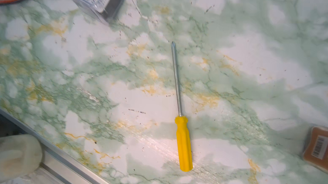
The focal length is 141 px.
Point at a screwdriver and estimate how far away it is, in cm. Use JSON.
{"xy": [181, 122], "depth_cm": 18.8}
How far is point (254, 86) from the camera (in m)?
0.18
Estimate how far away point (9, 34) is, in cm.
24.3
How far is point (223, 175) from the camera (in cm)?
19.4
